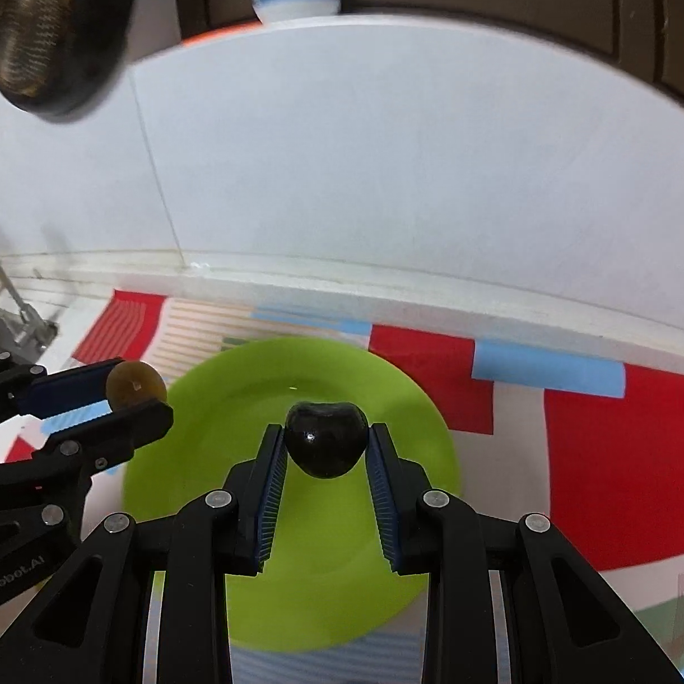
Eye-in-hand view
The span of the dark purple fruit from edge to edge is 1.1 in.
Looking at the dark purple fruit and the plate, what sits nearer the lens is the dark purple fruit.
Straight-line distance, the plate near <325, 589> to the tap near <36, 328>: 17.1 in.
